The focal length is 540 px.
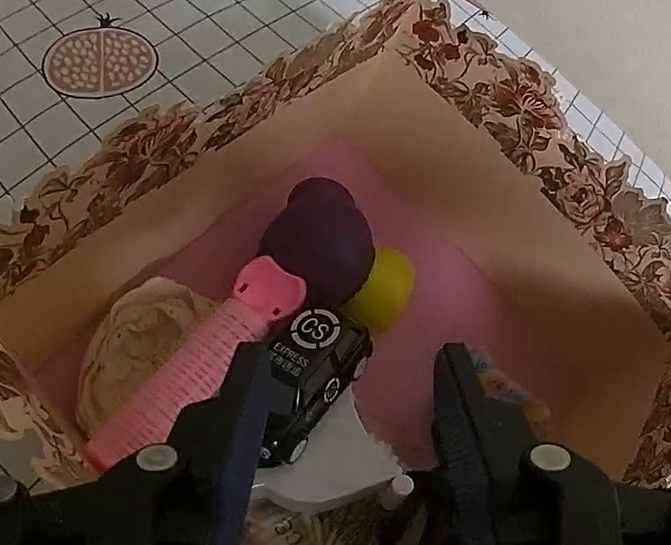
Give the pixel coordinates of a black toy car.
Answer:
[320, 381]

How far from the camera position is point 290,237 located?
22.3 centimetres

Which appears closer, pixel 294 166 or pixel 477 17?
pixel 294 166

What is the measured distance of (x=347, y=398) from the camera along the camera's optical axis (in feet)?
0.689

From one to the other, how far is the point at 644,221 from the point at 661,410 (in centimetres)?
9.1

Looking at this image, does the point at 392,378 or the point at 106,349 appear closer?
the point at 106,349

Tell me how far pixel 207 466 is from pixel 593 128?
0.449m

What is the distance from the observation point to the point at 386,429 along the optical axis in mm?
251

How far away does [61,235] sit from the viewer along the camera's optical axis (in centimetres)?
15.1

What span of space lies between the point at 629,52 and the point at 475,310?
0.331 m

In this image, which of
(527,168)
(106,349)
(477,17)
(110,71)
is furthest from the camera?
(477,17)

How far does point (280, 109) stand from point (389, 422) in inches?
6.02

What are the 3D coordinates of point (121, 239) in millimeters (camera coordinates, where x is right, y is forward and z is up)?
(-81, 191, 11)

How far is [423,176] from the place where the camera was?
0.295 meters

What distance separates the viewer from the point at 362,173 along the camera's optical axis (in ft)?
0.999

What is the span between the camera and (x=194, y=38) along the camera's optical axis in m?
0.314

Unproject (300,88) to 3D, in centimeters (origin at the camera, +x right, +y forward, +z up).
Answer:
(-1.5, 21.4, 7.6)

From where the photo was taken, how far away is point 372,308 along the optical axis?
9.22 inches
